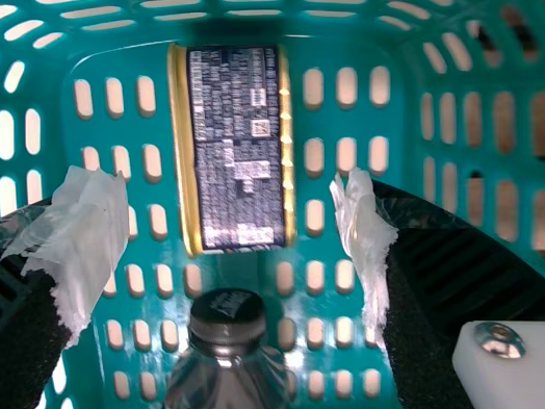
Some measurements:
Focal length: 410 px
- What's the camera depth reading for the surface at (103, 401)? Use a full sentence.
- The camera depth at the surface at (103, 401) is 27.1 cm.
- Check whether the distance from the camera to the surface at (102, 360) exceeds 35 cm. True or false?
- false
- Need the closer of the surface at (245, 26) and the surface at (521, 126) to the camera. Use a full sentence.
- The surface at (245, 26) and the surface at (521, 126) differ in depth, and the closer of them is the surface at (521, 126).
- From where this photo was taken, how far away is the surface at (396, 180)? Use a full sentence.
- The surface at (396, 180) has a depth from the camera of 23.0 cm.
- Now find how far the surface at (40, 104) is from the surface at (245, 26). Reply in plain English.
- Straight-line distance, the surface at (245, 26) to the surface at (40, 104): 11.4 cm.
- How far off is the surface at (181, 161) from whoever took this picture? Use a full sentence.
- Seen from the camera, the surface at (181, 161) lies at a depth of 17.3 cm.
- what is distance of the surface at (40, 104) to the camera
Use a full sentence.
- Relative to the camera, the surface at (40, 104) sits at a depth of 20.3 cm.
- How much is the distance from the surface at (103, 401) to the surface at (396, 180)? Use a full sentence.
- In the real scene, the surface at (103, 401) and the surface at (396, 180) are separated by 23.7 cm, point to point.
